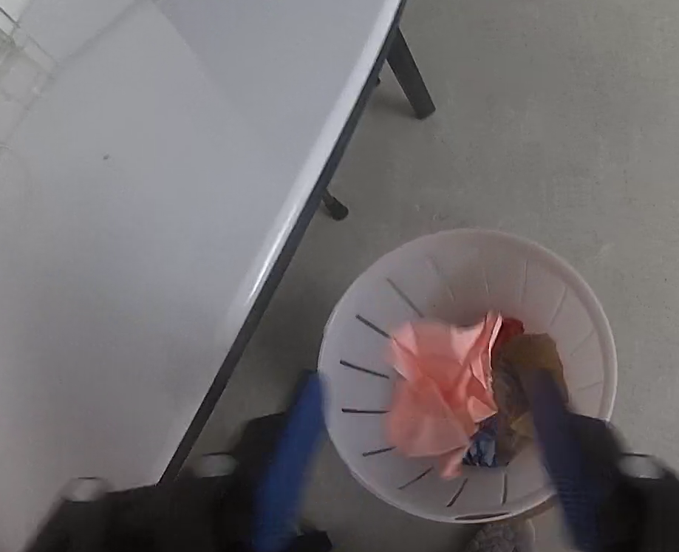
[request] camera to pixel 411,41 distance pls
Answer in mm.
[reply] 1201
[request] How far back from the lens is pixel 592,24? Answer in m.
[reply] 0.992
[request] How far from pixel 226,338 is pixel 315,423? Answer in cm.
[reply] 8.7
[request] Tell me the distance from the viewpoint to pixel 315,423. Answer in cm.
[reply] 10.5
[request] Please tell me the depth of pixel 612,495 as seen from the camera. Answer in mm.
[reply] 64
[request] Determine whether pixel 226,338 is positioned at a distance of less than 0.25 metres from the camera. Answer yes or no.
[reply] Yes
